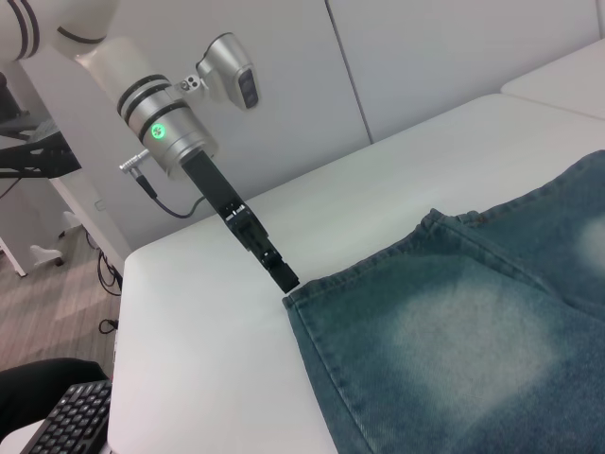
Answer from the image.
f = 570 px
**Camera-to-point (404, 274) range? A rough figure will do. Reply in plain English.**
Depth: 51 cm.

**Would the black keyboard seen at (57, 420) be more than 40 cm from the camera in this shot? (Y/N)**
Y.

**Does the gap between the lens and point (391, 369) exceed 64 cm? (Y/N)**
N.

**Who's closer to the camera, point (80, 240) or point (285, 129)? Reply in plain English.**
Point (285, 129) sits closer.

**How far is the black keyboard seen at (57, 420) located from point (155, 411)? A rough figure will do. Reply in plain English.**
About 20 cm.

**Identify the one closer to the camera: point (441, 65) or point (155, 411). Reply in plain English.**
Point (155, 411) sits closer.

**From this vantage point, how far off is point (112, 248)? A rough figure will do. Reply in plain English.**
Its depth is about 192 cm.

